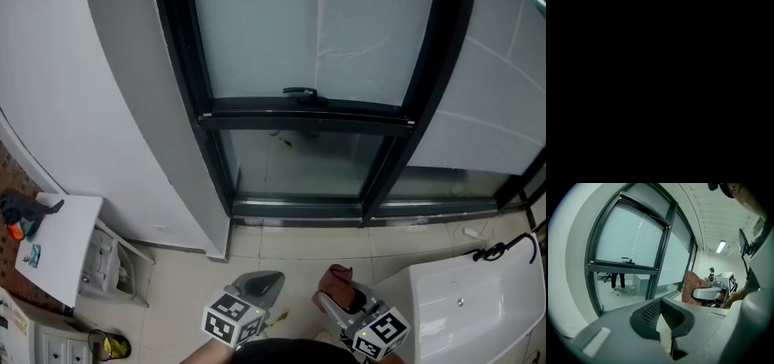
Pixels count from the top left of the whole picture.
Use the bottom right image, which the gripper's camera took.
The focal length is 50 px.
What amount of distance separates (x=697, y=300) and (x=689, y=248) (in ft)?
7.603

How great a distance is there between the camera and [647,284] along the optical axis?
1.067 m

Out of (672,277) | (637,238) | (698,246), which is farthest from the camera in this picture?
(698,246)

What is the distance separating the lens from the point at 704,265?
259.3 centimetres

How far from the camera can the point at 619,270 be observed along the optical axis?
1.636 feet

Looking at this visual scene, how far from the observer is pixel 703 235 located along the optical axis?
1614mm

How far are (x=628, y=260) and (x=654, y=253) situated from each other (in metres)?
0.424

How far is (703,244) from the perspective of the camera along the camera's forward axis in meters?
2.185

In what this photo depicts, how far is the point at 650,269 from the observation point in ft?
2.622

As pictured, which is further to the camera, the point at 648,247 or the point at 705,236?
the point at 705,236

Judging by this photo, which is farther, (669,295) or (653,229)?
(669,295)

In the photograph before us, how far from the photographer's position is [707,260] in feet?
8.222

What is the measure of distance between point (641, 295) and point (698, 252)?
341.6 cm

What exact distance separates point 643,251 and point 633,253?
0.479ft

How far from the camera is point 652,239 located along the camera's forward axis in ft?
2.442

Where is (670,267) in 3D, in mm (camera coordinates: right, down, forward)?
(237, -133, 1271)

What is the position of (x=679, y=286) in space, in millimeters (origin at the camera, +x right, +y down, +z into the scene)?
(856, 624, 2338)

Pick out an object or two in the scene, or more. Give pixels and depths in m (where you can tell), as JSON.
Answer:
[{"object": "window glass", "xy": [629, 239]}, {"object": "cloth", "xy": [692, 288], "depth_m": 0.135}]
